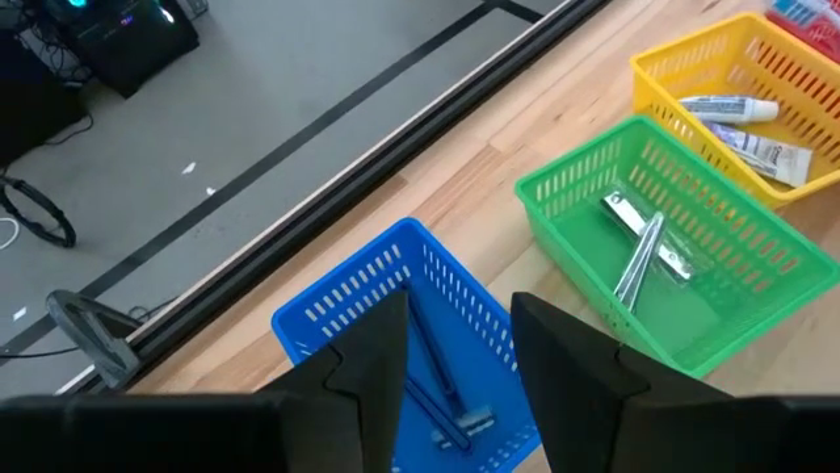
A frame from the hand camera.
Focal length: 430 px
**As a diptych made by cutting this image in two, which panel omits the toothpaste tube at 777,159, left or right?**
left

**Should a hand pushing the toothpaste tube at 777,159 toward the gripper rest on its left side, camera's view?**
no

